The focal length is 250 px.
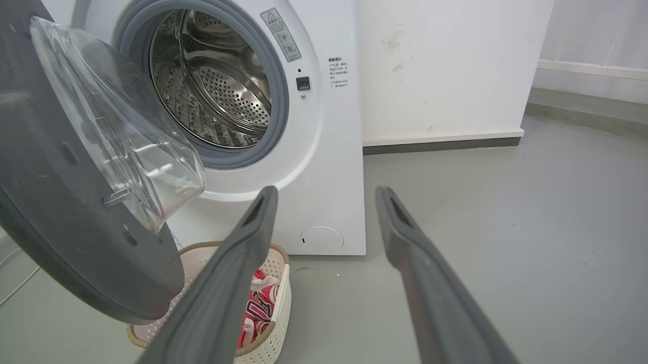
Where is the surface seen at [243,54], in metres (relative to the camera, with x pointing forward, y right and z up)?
(0.791, -0.248, 0.397)

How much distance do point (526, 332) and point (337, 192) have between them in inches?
19.36

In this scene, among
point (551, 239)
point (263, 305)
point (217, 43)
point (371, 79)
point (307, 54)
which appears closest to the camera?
point (307, 54)

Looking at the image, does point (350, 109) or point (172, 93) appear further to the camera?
point (172, 93)

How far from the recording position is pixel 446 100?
0.998m

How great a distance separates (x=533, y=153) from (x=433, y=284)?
50.15 inches

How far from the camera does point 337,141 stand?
482mm

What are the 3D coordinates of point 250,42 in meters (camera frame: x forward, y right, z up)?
(0.414, -0.119, 0.230)

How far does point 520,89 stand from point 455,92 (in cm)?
25.2

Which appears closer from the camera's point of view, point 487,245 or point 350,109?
point 350,109

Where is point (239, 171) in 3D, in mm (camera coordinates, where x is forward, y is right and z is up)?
(572, -189, 19)

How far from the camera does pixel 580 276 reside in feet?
1.866

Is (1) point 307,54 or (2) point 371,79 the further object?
(2) point 371,79

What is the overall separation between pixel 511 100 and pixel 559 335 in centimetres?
85.7

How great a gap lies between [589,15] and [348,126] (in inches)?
61.92

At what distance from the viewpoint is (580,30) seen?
115.4cm

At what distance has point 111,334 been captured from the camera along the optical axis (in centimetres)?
60.2

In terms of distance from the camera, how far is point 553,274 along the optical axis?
1.919 feet

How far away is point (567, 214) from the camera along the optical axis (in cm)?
72.9

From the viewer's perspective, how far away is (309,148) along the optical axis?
515 mm

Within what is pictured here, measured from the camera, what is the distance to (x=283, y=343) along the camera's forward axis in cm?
54.5

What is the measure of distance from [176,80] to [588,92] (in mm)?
1981

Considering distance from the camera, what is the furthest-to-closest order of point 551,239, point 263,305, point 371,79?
point 371,79 > point 551,239 > point 263,305
